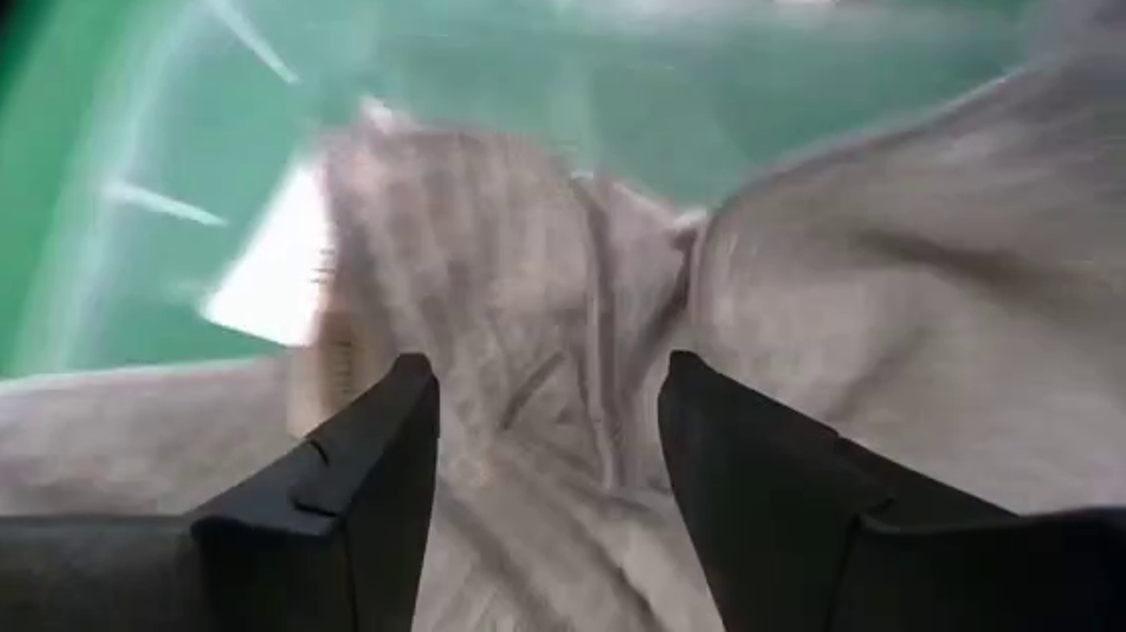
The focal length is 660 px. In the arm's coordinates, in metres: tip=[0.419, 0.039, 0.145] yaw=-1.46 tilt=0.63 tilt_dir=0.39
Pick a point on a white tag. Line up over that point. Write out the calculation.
White tag: at (267, 301)
Where the gripper would land: (559, 396)
Gap right in the picture ≈ -0.127 m
Gap up in the picture ≈ 0.047 m
Picture right, in the arm's axes = (cos(yaw), sin(yaw)) = (cos(-1.46), sin(-1.46)) = (0.111, -0.994)
Picture up, in the arm's axes = (-sin(yaw), cos(yaw)) = (0.994, 0.111)
Move = gap right · picture right + gap up · picture up = -0.127 · (0.111, -0.994) + 0.047 · (0.994, 0.111) = (0.033, 0.131) m
Goal = tip + move = (0.419, 0.039) + (0.033, 0.131) = (0.452, 0.170) m
Distance to move = √(0.033² + 0.131²) = 0.135 m
Already lined up (within 0.02 m)? 0.135 ≥ 0.02, so no
